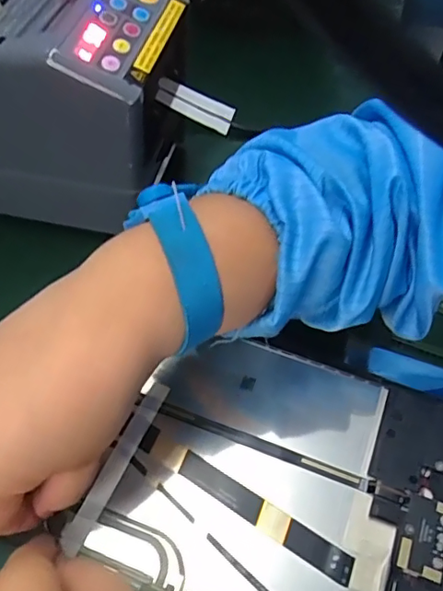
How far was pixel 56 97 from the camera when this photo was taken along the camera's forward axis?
1.001 ft

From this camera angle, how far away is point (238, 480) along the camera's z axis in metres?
0.271

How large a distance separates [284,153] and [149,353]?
0.109m

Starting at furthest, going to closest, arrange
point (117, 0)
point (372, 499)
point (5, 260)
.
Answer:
point (5, 260) → point (117, 0) → point (372, 499)

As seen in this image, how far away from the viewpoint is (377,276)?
254mm

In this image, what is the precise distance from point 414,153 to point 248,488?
0.180 m

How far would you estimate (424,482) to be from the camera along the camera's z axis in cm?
26.6

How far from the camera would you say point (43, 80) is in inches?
11.74

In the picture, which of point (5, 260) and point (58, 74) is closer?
point (58, 74)

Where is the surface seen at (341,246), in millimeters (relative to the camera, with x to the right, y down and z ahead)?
(52, -21, 234)

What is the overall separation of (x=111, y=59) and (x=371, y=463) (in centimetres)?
25.2

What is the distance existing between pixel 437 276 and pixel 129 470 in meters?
0.178

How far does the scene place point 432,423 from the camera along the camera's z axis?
28.3cm

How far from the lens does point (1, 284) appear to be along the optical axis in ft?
1.216

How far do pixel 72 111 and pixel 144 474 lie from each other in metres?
0.203

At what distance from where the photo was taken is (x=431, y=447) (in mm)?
276

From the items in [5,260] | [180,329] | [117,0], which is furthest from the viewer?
[5,260]

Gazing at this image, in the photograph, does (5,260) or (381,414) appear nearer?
(381,414)

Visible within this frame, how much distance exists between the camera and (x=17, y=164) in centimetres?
34.9

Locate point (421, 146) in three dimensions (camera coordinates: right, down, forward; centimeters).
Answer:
(9.1, -6.7, 24.3)

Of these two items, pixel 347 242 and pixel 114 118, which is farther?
pixel 114 118

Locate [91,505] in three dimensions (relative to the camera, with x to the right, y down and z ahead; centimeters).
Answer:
(-6.3, 10.2, 26.4)
